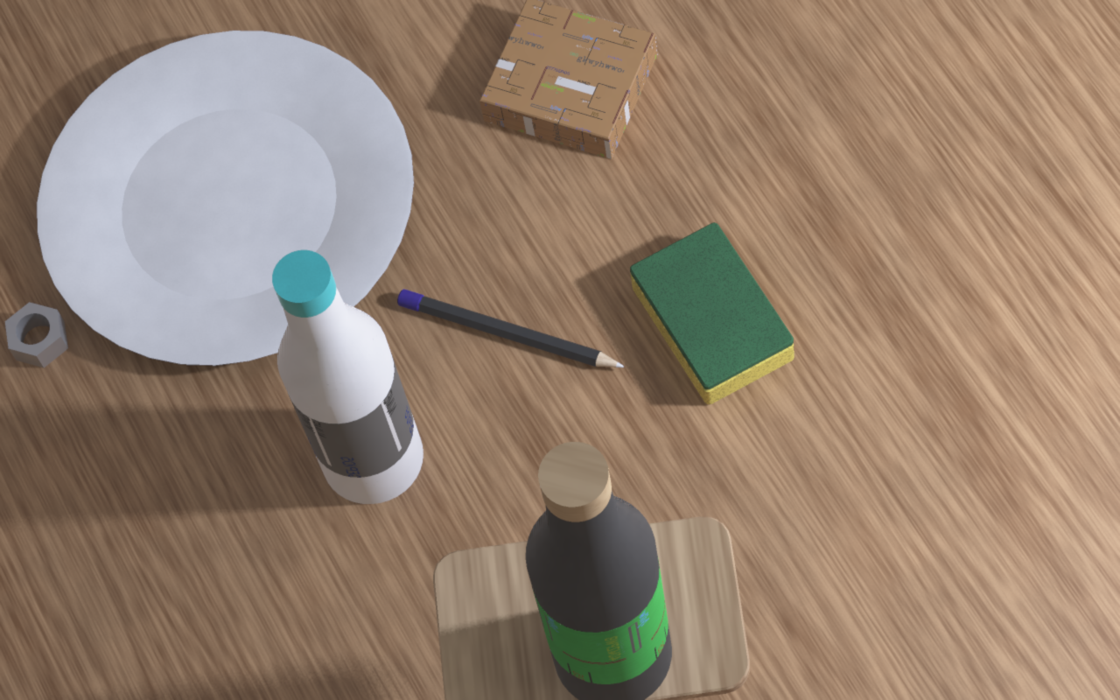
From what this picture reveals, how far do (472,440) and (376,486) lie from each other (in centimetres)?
6.8

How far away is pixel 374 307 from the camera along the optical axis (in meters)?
1.555

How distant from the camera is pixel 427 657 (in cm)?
145.7

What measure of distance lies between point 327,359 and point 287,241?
0.239 meters

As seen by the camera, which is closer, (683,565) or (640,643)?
(640,643)

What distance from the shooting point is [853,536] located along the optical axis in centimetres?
146.5

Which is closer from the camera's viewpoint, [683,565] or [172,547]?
[683,565]

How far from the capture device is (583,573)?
1147mm

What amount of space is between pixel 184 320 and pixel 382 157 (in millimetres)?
157

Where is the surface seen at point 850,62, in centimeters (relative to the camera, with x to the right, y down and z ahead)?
(17.9, -17.7, 159.9)

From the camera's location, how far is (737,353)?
4.890ft

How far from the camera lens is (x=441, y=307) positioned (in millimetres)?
1540

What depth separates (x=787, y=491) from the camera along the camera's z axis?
148.0cm

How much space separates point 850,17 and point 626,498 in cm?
34.8

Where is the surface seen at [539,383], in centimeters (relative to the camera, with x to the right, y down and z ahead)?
(-1.2, 2.0, 152.4)

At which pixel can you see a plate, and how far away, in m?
(220,192), 1.595 m

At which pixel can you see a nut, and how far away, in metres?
[31,321], 1.563 metres

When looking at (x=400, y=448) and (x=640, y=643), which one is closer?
(x=640, y=643)

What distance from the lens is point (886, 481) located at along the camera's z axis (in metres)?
1.477
